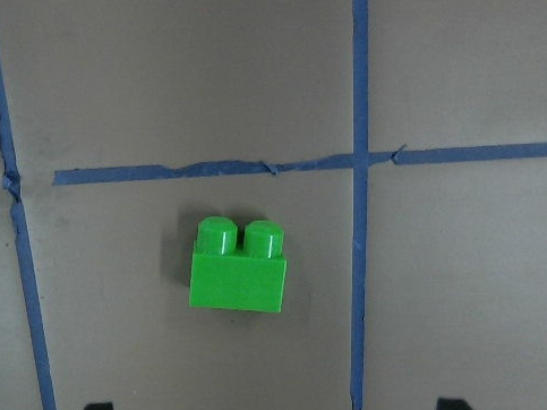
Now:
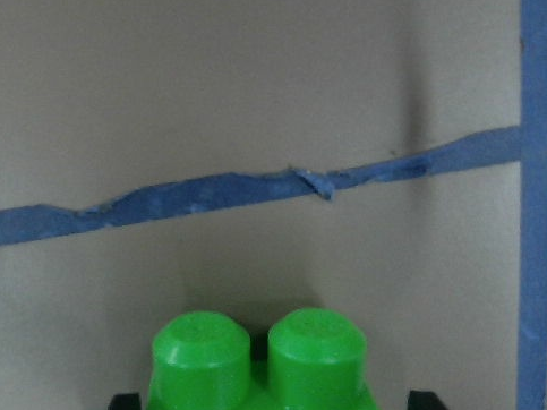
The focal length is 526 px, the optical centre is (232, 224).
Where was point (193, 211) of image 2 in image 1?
[219, 174]
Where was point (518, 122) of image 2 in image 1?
[352, 152]
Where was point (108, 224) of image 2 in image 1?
[184, 176]
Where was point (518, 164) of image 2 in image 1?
[352, 169]
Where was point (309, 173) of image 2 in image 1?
[268, 163]
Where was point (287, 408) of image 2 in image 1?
[249, 253]
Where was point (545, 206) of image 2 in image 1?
[364, 188]
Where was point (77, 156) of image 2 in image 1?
[176, 147]
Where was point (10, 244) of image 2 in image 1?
[142, 179]
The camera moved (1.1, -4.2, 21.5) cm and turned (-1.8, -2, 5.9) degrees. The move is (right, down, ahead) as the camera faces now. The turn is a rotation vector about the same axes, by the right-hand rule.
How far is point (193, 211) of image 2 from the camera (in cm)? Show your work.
Match in image 1: (219, 174)
Lens distortion: small
Without the rotation = (219, 174) rotated by (1.8, 2, -5.9) degrees = (231, 158)
Parallax in y = 158 - 211 = -53 px
Pixels from centre = 158 - 224 = -66 px
Depth = (focal length × move down - pixels from centre × move ahead) / parallax = (526 × (-4.2) - (-66) × 21.5) / (-53) = (-2209.2 - (-1419)) / (-53) = -790.2 / (-53) = 14.9 cm
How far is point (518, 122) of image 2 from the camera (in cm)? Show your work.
Match in image 1: (352, 152)
Lens distortion: small
Without the rotation = (352, 152) rotated by (1.8, 2, -5.9) degrees = (363, 121)
Parallax in x = 363 - 518 = -155 px
Pixels from centre = 363 - 232 = 131 px
Depth = (focal length × move right - pixels from centre × move ahead) / parallax = (526 × 1.1 - 131 × 21.5) / (-155) = (578.6 - 2816.5) / (-155) = -2237.9 / (-155) = 14.4 cm
